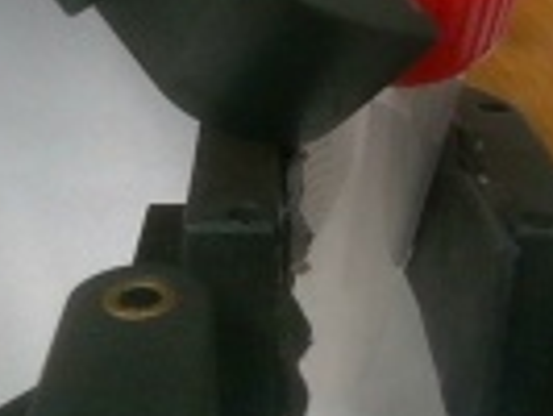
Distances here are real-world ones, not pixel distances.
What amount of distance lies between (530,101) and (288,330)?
0.157m

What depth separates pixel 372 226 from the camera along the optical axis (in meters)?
0.091

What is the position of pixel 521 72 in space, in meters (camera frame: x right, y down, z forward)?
(0.062, -0.034, 0.226)

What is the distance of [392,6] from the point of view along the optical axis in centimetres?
7.9

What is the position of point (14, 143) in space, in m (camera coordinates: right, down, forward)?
(-0.069, -0.017, 0.236)

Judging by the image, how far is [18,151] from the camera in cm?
23.5

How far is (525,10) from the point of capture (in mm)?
235

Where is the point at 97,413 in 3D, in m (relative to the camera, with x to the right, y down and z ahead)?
(-0.012, 0.013, 0.060)

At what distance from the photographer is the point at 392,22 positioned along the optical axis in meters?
0.079

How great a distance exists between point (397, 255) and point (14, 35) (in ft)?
0.617

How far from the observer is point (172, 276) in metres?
0.075

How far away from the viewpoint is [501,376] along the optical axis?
0.079 meters

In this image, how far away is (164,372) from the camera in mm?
64

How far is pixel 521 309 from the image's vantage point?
76 mm
